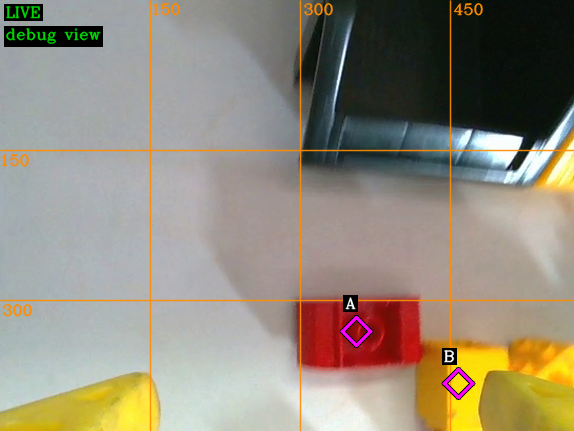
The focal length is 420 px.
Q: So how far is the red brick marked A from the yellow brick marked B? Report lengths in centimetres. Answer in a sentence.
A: Taking depth into account, the red brick marked A and the yellow brick marked B are 5.3 cm apart.
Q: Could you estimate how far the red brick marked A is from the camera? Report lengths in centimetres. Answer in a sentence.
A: Relative to the camera, the red brick marked A sits at a depth of 18.9 cm.
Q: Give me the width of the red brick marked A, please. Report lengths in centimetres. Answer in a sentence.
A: The red brick marked A measures 3.0 cm across.
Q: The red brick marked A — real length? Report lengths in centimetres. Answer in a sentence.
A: In the real world, the longest dimension of the red brick marked A is about 6.0 cm.
